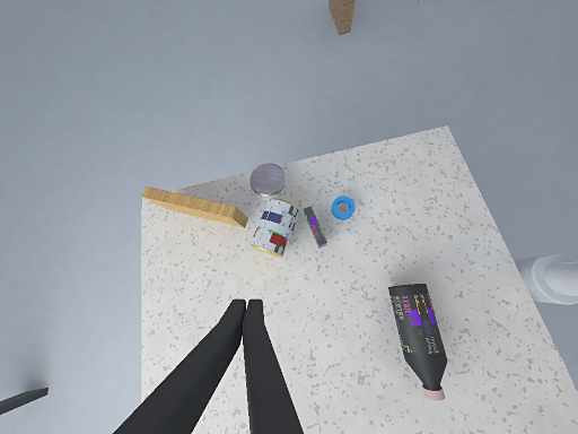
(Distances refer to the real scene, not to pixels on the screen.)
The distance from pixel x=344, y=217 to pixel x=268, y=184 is 7.4 inches.
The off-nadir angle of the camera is 17°.
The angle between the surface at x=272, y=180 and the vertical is 90°.
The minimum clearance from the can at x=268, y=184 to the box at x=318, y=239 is 2.8 inches.
